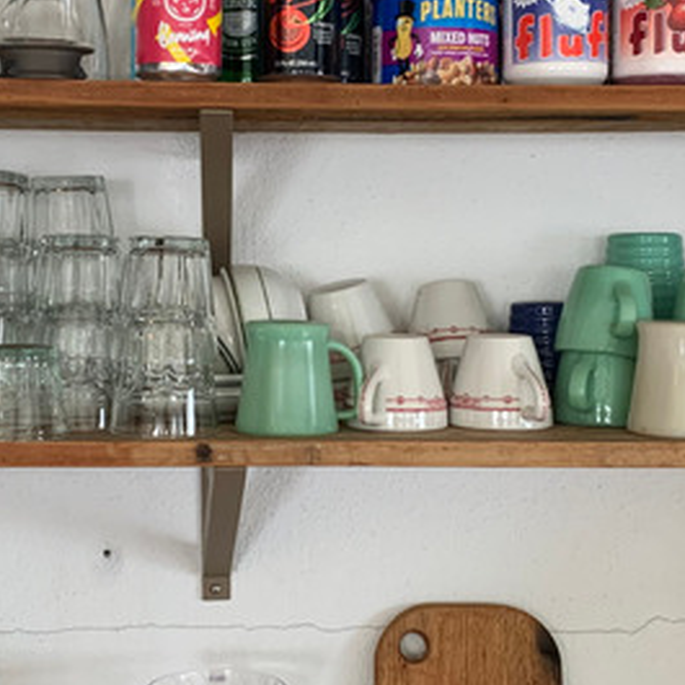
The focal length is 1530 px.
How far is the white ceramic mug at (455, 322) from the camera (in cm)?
171.4
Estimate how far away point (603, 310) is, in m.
1.601
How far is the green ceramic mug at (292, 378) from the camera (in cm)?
149.1
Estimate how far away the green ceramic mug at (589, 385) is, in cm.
159.1
